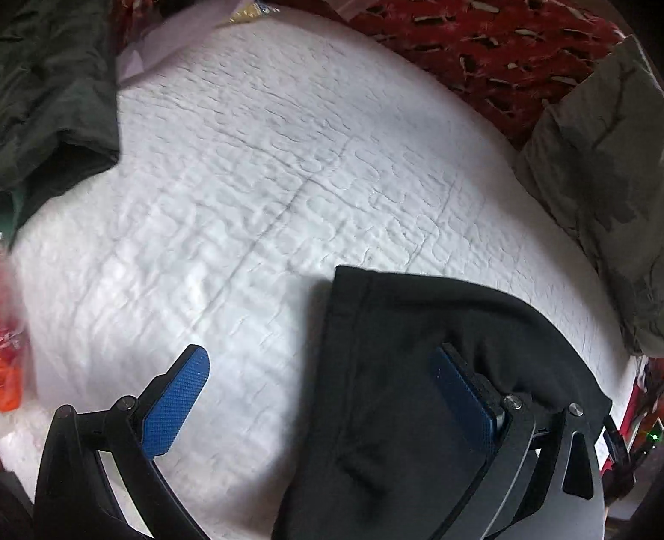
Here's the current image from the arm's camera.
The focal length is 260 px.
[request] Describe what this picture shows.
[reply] A gripper with two blue-padded fingers is over a white quilted bed, with a black piece of fabric under one finger and other fabrics around the edges.
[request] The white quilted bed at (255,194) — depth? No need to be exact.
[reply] Approx. 179 mm
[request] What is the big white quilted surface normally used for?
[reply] sleeping or lying on
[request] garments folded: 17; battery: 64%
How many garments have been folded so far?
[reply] 17 garments have been folded so far.
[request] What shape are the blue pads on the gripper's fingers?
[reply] roughly rectangular
